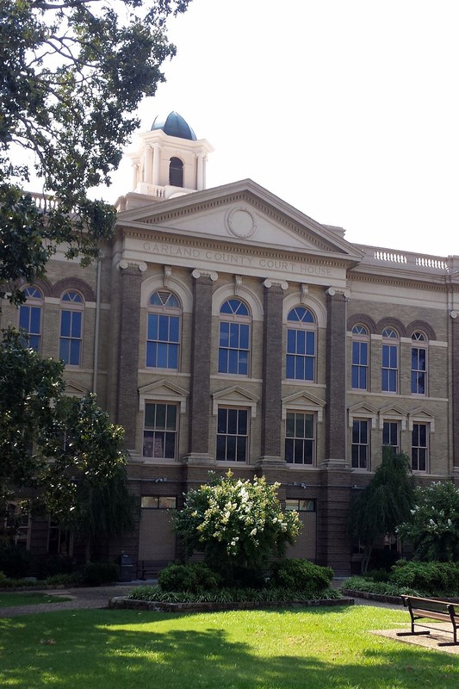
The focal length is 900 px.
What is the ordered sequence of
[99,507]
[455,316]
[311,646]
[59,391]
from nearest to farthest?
[311,646]
[59,391]
[99,507]
[455,316]

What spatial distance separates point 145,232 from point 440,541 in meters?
16.5

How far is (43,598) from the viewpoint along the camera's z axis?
26625 millimetres

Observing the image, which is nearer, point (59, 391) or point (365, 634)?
point (365, 634)

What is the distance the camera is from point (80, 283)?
36.5 metres

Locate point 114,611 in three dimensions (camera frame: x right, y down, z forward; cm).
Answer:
(-292, 677, 2272)

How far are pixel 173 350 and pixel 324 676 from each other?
24.4m

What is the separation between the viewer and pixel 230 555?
80.2 feet

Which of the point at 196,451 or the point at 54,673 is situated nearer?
the point at 54,673

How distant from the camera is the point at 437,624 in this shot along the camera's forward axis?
19.6 metres

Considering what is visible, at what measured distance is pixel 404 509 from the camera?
36375 millimetres

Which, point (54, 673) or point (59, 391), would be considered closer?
point (54, 673)

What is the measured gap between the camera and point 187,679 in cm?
1317

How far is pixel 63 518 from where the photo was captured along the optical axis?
74.8 ft

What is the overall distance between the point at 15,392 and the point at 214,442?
1853 cm

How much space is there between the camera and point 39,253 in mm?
18047

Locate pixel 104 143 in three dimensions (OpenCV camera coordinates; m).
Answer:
(-2.92, -4.71, 21.00)

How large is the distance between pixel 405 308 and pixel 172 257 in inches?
467

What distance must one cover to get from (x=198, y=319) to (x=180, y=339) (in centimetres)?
112

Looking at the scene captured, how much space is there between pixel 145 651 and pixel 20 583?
591 inches

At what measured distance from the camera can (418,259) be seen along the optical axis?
43062mm

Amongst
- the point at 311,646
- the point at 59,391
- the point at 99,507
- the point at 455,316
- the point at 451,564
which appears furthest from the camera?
the point at 455,316

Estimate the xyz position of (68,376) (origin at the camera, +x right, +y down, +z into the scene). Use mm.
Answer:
(-6395, 1282, 35625)
